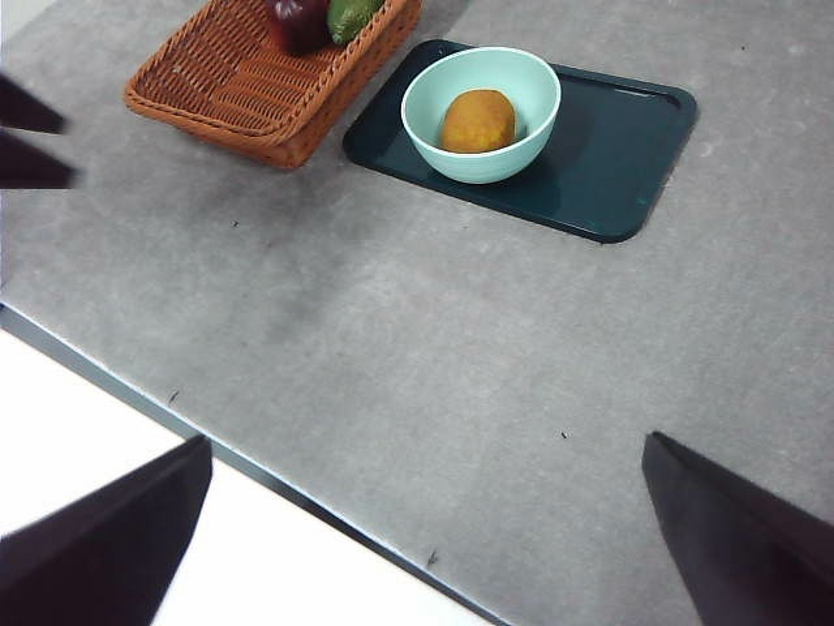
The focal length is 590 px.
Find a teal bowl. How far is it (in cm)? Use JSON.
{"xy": [519, 74], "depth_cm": 47.2}
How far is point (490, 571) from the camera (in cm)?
33.2
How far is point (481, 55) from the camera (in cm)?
47.6
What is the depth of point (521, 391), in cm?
38.2
